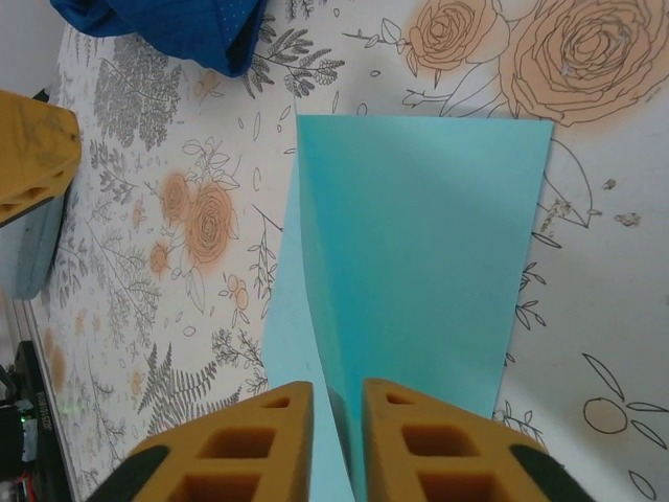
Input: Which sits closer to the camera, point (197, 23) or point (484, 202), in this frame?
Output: point (484, 202)
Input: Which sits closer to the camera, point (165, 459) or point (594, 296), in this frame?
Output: point (165, 459)
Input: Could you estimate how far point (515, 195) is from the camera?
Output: about 10.9 cm
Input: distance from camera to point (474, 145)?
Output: about 11.6 cm
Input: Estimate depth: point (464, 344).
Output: about 11.3 cm
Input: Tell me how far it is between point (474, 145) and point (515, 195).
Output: about 1.9 cm
